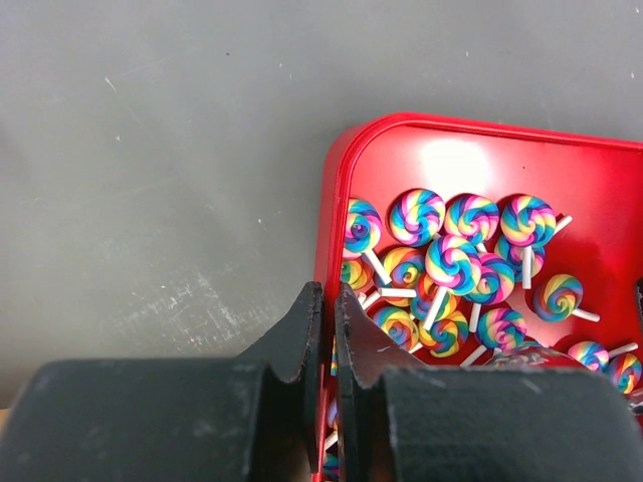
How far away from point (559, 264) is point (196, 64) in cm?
19.1

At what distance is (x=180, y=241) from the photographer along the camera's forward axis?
187 mm

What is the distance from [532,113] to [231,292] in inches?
6.62

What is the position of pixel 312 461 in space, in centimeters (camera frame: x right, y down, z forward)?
(-0.3, 4.1, 7.2)

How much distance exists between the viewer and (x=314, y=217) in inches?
7.41

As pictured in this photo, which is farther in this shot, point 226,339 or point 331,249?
point 226,339

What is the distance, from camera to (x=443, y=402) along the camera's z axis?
0.032 metres

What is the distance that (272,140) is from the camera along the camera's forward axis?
17.9cm

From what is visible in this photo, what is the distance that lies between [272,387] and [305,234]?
5.91 inches

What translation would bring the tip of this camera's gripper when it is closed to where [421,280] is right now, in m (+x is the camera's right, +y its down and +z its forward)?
(0.042, -0.002, 0.027)

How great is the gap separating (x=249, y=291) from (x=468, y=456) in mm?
172

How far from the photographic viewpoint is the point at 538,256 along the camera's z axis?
181 millimetres

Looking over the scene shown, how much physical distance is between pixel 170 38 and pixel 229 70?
2.8cm

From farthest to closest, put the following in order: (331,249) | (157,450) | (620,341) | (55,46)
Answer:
1. (620,341)
2. (55,46)
3. (331,249)
4. (157,450)

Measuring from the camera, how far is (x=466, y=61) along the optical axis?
0.177m

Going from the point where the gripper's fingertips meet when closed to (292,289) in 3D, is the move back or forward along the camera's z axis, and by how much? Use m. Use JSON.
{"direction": "forward", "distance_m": 0.046}

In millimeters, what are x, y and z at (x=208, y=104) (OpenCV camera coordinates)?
(-53, -61, 174)

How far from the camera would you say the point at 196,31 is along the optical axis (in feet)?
0.551

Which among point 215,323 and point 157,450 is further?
point 215,323

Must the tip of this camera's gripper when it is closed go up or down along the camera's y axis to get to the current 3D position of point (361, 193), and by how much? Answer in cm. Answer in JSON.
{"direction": "up", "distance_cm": 4.0}

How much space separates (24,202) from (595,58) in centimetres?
27.2

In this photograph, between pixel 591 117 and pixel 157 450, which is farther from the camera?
pixel 591 117

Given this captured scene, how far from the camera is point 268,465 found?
0.136 ft

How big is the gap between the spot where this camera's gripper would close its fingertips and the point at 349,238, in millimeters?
29

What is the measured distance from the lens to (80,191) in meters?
0.179

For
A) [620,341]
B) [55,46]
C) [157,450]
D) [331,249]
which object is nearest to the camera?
[157,450]

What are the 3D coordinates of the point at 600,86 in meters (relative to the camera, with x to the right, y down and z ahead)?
(0.129, -0.073, 0.183)
